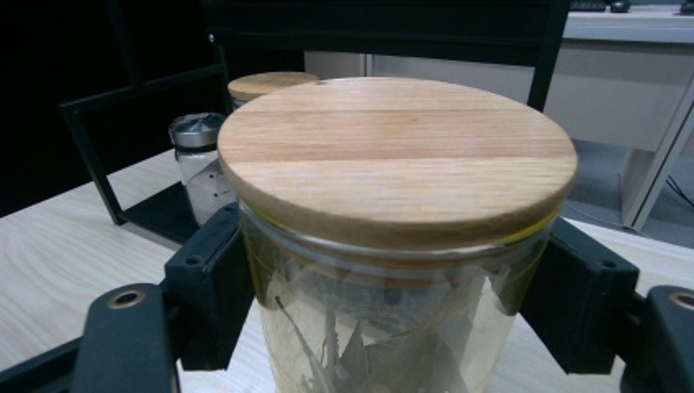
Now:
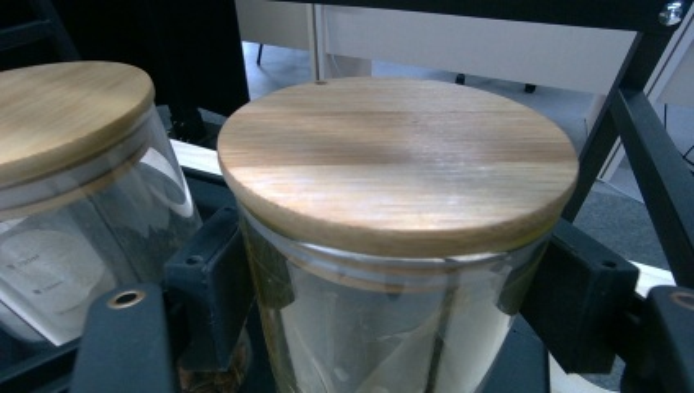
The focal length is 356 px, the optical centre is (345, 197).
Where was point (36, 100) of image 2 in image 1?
[279, 80]
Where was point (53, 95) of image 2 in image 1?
[284, 79]
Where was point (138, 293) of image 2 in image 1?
on the gripper
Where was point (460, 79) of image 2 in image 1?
hidden
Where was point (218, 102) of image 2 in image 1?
hidden
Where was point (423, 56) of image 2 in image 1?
hidden
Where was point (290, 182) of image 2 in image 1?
moved
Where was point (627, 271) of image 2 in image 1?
on the gripper
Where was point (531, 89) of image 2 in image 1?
hidden
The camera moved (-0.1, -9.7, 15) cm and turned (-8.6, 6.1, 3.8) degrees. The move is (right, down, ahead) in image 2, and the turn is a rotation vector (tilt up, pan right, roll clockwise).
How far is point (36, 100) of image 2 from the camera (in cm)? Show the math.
In image 1: (279, 80)
Lens distortion: small
With the camera's turn undone = (279, 80) rotated by (8.6, -6.1, -3.8) degrees = (223, 19)
Shift in x = 223 − 36 = 187 px
Pixels from centre = 223 − 345 = -122 px
Depth = (focal length × move right − pixels from centre × move ahead) / shift = (356 × (-0.1) − (-122) × 15) / 187 = (-35.6 − (-1830)) / 187 = 1794.4 / 187 = 9.6 cm
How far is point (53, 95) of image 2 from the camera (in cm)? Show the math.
In image 1: (284, 79)
Lens distortion: small
With the camera's turn undone = (284, 79) rotated by (8.6, -6.1, -3.8) degrees = (228, 18)
Shift in x = 228 − 53 = 175 px
Pixels from centre = 228 − 345 = -117 px
Depth = (focal length × move right − pixels from centre × move ahead) / shift = (356 × (-0.1) − (-117) × 15) / 175 = (-35.6 − (-1755)) / 175 = 1719.4 / 175 = 9.8 cm
